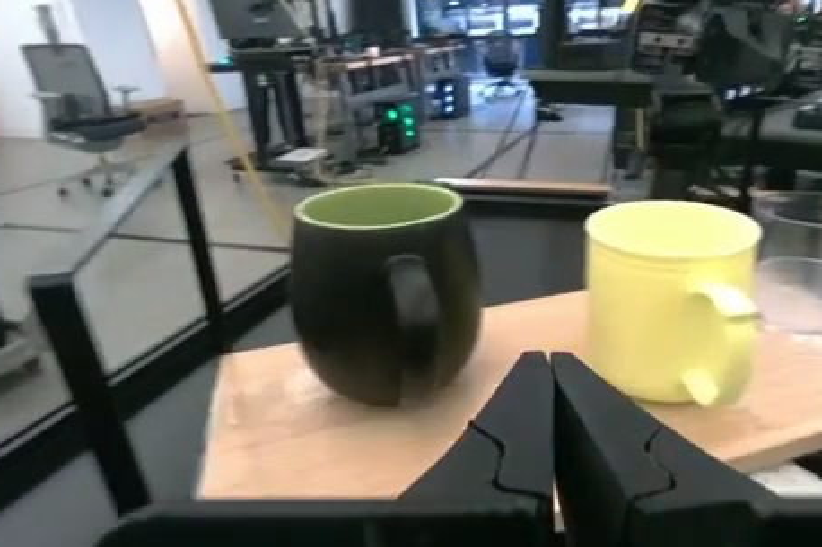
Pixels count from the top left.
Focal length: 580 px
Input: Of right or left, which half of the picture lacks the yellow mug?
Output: left
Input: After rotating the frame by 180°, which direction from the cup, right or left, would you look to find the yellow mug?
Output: left
